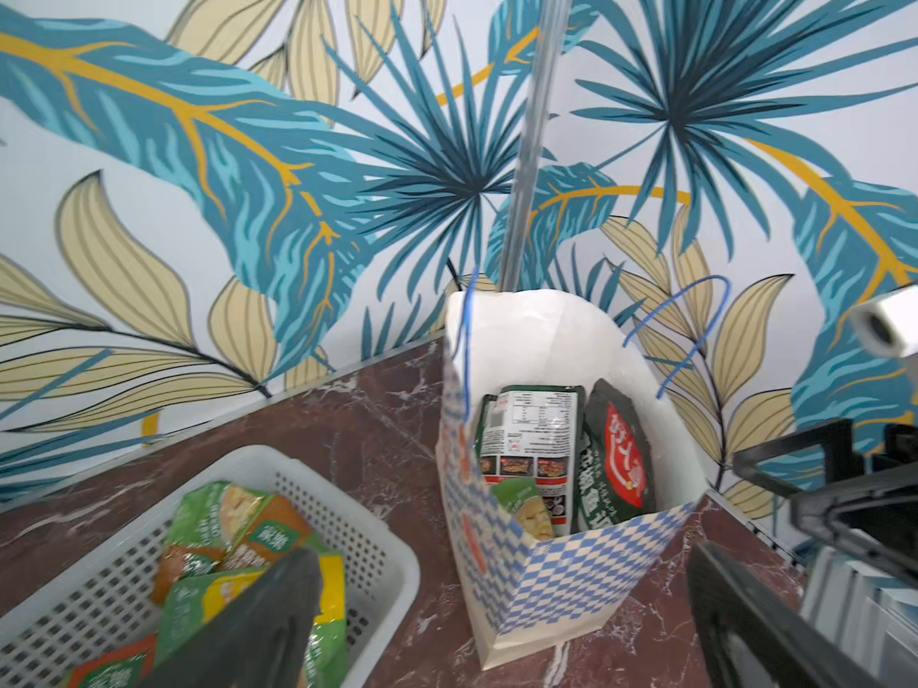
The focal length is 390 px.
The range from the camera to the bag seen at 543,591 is thirty-one centimetres.
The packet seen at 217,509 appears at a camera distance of forty centimetres.
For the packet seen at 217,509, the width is six centimetres.
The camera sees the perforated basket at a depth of thirty-five centimetres.
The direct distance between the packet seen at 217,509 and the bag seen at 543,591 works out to thirty-five centimetres.
